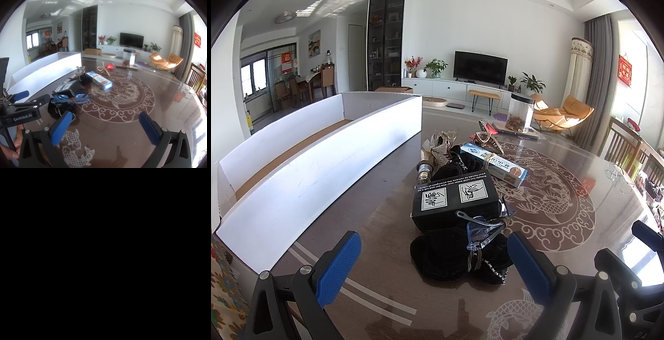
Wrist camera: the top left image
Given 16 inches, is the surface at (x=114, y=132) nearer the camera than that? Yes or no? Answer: yes
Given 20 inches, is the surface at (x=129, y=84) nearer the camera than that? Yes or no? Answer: yes
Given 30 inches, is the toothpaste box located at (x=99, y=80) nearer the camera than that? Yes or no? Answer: yes
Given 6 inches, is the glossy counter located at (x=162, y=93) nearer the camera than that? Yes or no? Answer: no
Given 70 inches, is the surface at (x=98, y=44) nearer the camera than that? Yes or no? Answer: no
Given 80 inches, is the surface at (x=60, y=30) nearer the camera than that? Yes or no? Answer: no
